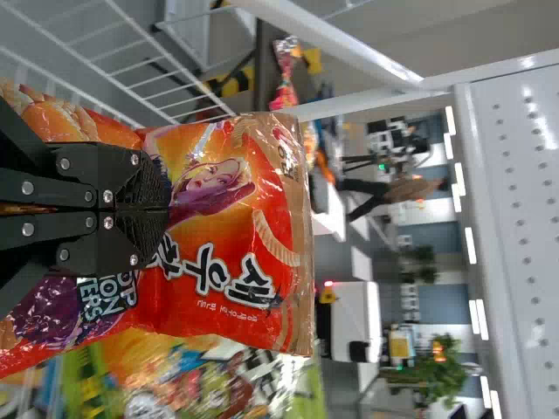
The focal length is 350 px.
Length of the straight line joining point (434, 14) and point (1, 228)?
(1) 1.11 meters
(2) 1.97 meters
(3) 3.48 meters
(4) 0.63 meters
Answer:
(2)
What's the distance to point (327, 140) from the camera position?
(1) 0.83 meters
(2) 1.68 meters
Answer:
(2)
Tell me which of point (266, 80) and point (434, 14) is more distant from the lens.
(1) point (266, 80)
(2) point (434, 14)
Answer:
(2)
From the camera, how far is point (1, 228)?
(1) 0.05 meters
(2) 0.18 meters
(3) 0.09 meters
Answer:
(3)
Give the depth of point (539, 35) relative to the camera.
(1) 3.62 meters
(2) 1.66 meters
Answer:
(2)
Tell me the distance from the camera to point (304, 66).
(1) 1.13 meters
(2) 2.77 meters
(3) 1.77 meters
(4) 4.33 meters
Answer:
(3)
